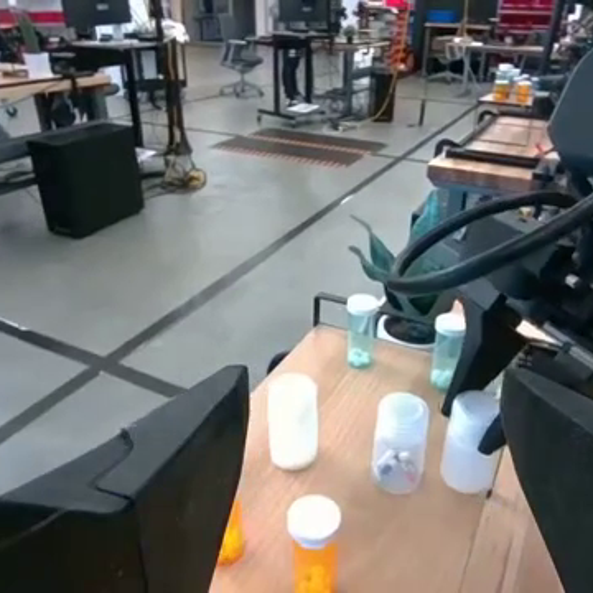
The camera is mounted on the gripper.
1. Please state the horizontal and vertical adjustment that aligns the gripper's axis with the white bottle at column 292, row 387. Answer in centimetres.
Go 4.1 cm to the left and 12.0 cm down.
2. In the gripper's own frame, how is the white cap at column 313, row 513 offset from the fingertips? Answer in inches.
The TCP reaches the white cap at column 313, row 513 after a tool-frame translation of 0.9 in to the left, 5.3 in down and 4.6 in forward.
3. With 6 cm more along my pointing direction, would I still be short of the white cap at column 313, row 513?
yes
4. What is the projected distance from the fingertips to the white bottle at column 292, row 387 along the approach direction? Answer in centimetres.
21.8 cm forward.
